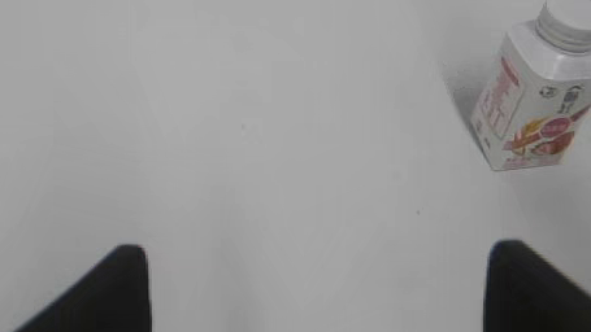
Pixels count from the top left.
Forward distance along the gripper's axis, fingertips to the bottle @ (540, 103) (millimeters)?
279 millimeters.

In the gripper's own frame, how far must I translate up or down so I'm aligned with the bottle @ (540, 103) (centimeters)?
Down 7.4 centimeters.

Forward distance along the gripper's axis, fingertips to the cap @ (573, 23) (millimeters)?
273 millimeters.

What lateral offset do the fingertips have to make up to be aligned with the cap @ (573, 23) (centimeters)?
Right 15.6 centimeters.

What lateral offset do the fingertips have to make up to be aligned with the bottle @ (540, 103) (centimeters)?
Right 14.6 centimeters.

